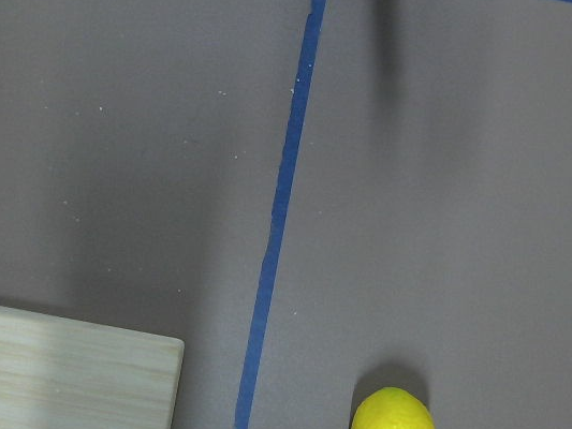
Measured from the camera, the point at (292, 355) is 330 millimeters away.
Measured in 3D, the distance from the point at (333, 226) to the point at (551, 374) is 177 millimeters.
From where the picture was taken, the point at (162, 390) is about 320 millimeters away.
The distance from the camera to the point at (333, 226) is 324 millimeters.
